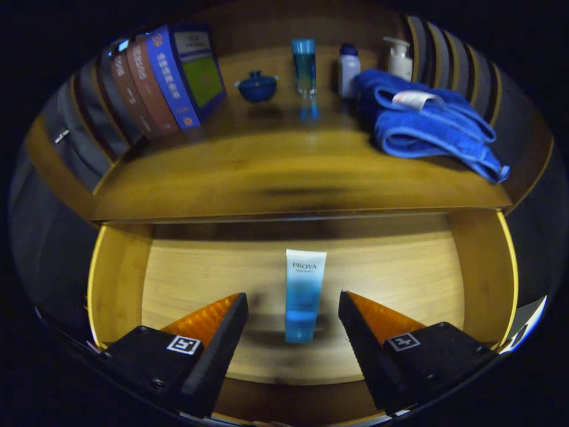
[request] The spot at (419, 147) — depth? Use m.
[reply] 0.150
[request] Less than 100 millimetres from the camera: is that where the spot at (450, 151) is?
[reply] no
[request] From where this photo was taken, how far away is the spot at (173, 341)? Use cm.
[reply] 5.9
